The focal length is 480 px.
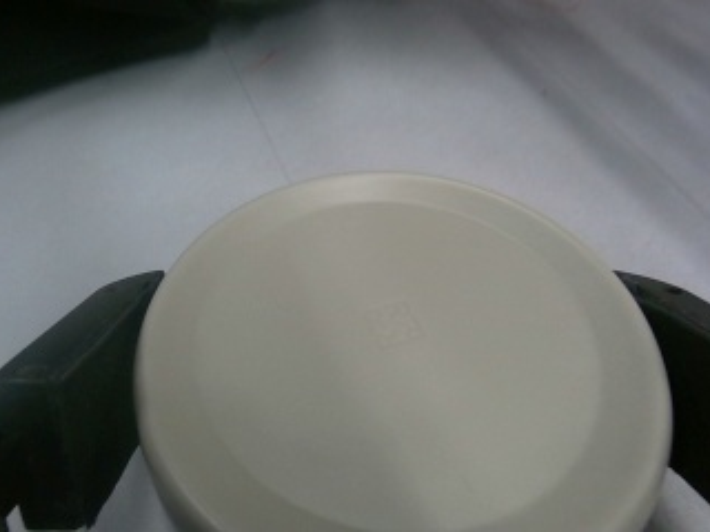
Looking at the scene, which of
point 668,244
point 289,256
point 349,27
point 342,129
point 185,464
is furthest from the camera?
point 349,27

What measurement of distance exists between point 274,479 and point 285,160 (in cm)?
9.8

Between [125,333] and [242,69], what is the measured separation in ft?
0.380

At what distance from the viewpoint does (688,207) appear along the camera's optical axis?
12.6cm

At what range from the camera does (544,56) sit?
6.24 inches

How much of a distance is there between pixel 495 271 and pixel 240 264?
42mm

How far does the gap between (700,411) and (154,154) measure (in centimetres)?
14.1

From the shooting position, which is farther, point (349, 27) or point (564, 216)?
point (349, 27)

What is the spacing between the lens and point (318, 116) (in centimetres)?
14.8

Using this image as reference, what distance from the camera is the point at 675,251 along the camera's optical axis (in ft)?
0.393

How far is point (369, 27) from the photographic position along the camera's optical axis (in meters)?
0.169

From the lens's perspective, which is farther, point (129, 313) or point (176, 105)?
point (176, 105)

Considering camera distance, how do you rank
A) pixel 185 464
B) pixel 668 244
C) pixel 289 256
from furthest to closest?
pixel 668 244, pixel 289 256, pixel 185 464

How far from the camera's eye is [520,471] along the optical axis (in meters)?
0.061

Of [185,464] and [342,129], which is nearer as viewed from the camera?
[185,464]

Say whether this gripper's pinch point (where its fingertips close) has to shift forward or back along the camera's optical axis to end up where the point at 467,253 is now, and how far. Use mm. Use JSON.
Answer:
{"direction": "back", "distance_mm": 30}

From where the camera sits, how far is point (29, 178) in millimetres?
138

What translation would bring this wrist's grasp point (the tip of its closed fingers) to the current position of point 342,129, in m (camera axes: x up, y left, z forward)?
(0.047, 0.009, 0.032)

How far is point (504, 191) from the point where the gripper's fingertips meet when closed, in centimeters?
4.7

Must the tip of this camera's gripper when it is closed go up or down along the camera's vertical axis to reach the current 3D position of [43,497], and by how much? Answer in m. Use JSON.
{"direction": "down", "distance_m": 0.024}

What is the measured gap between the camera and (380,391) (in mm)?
67

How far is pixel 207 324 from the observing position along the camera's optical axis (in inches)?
2.85

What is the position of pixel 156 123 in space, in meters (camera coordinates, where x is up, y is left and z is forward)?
(0.045, 0.062, 0.148)

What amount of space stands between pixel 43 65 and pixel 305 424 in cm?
16.2

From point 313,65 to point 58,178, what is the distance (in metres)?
0.087

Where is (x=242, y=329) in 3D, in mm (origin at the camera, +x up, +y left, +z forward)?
(-10, 17, 72)

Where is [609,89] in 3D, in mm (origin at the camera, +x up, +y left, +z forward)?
(54, -78, 150)
